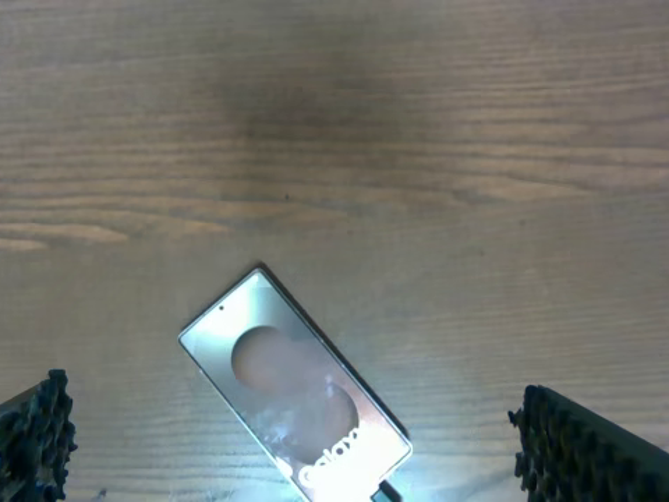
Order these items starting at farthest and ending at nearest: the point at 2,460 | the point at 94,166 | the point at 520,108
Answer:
1. the point at 520,108
2. the point at 94,166
3. the point at 2,460

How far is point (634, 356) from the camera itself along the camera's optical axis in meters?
0.33

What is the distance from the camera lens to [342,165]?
0.34m

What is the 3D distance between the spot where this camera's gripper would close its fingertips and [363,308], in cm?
23.2

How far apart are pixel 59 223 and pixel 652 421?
0.45 meters

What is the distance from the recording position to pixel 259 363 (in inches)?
12.10

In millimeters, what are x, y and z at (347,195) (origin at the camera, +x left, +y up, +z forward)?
(-9, 41, 336)

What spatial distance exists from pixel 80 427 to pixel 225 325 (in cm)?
12.4

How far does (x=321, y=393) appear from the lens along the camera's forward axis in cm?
30.7

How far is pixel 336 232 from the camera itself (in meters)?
0.33

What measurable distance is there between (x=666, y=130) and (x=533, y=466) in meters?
0.36

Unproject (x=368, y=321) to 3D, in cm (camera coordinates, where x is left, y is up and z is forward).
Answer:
(-2.4, -5.0, 32.5)

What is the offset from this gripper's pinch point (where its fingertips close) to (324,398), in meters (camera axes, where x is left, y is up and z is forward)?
(0.001, -0.066, 0.212)

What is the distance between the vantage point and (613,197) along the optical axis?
0.35 metres

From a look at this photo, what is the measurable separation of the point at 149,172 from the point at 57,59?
0.391 feet

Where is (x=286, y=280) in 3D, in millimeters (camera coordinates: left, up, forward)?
(35, -21, 325)

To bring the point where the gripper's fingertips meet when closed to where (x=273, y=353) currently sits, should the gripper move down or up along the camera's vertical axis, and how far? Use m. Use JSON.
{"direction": "down", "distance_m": 0.036}

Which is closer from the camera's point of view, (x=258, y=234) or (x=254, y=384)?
(x=254, y=384)

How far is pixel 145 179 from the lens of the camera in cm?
32.8

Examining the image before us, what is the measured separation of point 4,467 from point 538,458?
97 millimetres

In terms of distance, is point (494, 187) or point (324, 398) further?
point (494, 187)

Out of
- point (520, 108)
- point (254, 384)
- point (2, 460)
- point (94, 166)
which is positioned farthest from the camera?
point (520, 108)

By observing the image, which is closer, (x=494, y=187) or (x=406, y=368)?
(x=406, y=368)

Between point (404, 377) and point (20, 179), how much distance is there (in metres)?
0.32

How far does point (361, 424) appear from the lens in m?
0.30

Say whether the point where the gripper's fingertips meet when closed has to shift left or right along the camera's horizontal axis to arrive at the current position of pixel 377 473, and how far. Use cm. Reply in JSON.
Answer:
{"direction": "right", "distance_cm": 3.5}

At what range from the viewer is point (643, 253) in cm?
34.4
